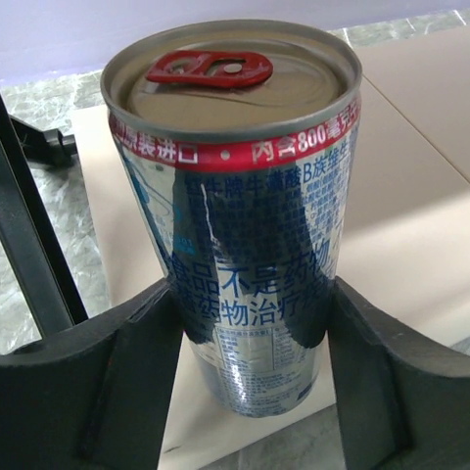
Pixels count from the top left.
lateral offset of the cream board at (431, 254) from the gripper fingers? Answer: Right 9.5 centimetres
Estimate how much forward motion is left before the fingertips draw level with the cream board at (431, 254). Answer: 4.9 centimetres
